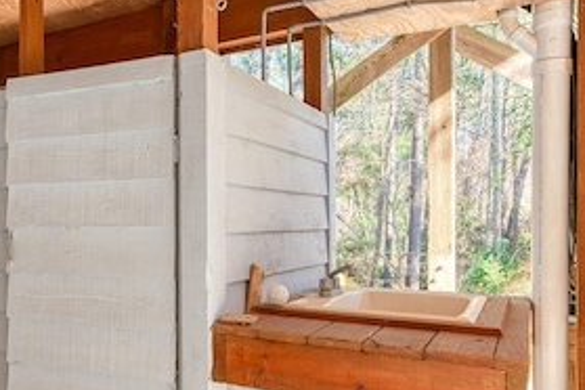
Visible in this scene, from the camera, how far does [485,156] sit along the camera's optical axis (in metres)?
8.15

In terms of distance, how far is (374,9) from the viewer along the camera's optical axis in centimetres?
229

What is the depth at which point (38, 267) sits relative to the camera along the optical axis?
5.41 ft

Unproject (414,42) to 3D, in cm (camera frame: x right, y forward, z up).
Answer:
(57, 317, 78)

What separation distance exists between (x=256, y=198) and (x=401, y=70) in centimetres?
683

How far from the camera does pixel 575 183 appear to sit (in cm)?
224

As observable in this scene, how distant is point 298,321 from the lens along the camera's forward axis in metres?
1.62

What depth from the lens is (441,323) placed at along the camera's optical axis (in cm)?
159

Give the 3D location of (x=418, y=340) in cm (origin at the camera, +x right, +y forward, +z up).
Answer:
(29, 148, -38)

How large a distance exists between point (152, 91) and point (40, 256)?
66cm

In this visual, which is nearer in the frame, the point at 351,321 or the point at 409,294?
the point at 351,321

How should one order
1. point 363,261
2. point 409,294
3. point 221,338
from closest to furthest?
point 221,338, point 409,294, point 363,261

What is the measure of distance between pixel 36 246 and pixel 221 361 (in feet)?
2.40

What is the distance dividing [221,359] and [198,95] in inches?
29.7

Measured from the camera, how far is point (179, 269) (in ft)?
5.05

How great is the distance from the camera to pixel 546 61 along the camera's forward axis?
7.42ft

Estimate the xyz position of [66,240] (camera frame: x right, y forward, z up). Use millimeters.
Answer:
(-736, 1630, -145)

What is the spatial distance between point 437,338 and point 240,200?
0.66 m

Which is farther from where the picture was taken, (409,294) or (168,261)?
(409,294)

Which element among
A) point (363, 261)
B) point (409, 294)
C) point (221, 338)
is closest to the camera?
point (221, 338)

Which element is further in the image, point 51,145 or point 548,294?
point 548,294

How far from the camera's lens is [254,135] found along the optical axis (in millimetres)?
1815

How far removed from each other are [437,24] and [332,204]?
85cm
